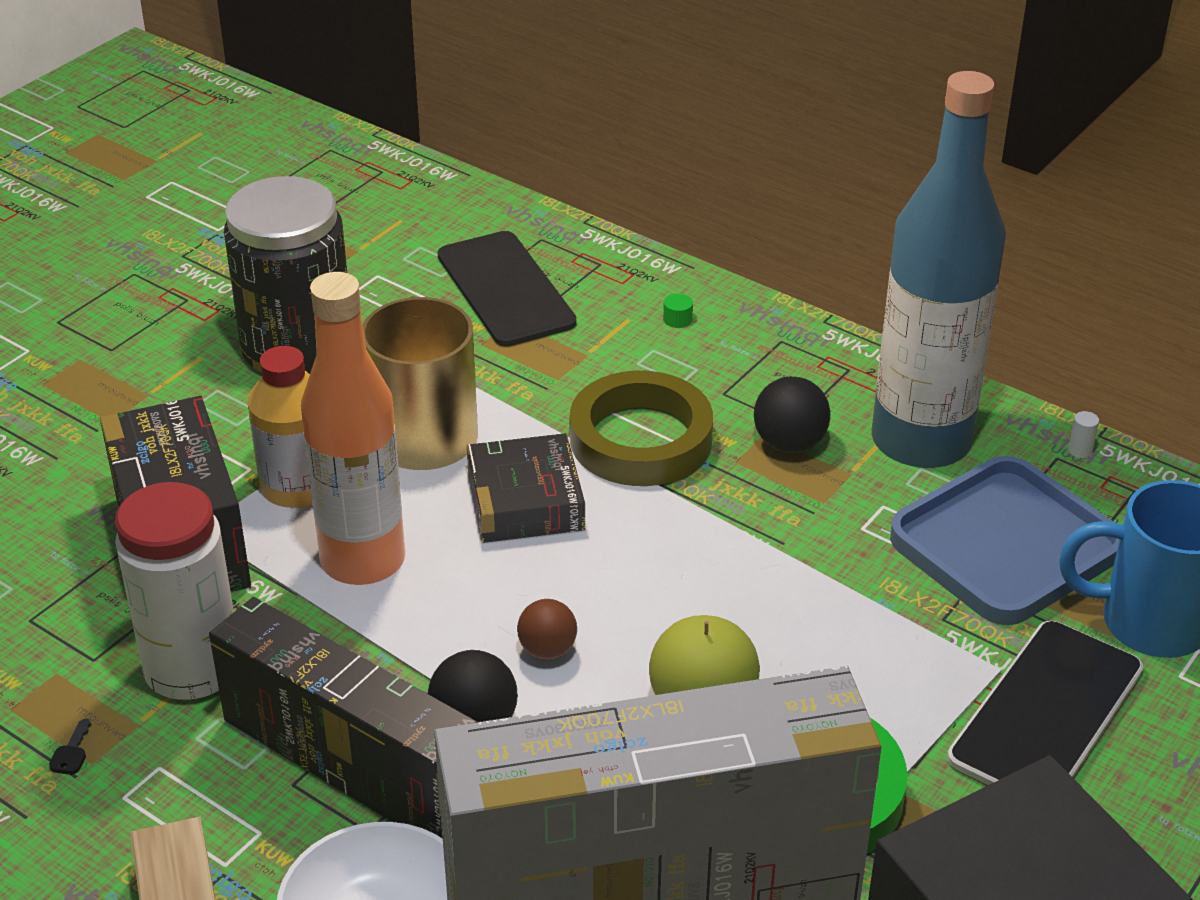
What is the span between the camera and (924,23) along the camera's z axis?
3798 mm

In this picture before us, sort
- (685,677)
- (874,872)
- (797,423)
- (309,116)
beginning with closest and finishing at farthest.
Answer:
(874,872)
(685,677)
(797,423)
(309,116)

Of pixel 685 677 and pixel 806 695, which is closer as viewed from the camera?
pixel 806 695

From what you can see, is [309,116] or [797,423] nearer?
[797,423]

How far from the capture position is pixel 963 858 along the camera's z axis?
1124 millimetres

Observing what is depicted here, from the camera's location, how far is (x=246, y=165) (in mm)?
1784

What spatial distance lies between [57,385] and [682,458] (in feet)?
1.620

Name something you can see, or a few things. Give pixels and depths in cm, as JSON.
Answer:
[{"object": "bottle", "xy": [280, 428], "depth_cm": 138.2}, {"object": "box", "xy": [525, 487], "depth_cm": 140.6}]

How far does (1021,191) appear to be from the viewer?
3.350m

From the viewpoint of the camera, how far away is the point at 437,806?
1.169 metres

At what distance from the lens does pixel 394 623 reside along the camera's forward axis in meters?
1.341

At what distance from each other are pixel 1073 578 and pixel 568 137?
7.464 feet

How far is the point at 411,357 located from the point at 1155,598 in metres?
0.565

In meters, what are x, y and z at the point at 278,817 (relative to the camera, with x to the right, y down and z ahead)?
(-0.197, 0.225, 1.217)

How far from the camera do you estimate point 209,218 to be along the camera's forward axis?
1.719m

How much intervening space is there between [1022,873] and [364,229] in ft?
2.791

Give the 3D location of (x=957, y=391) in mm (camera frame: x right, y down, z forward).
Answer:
(256, -42, 1424)

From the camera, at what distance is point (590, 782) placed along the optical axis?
0.878 meters
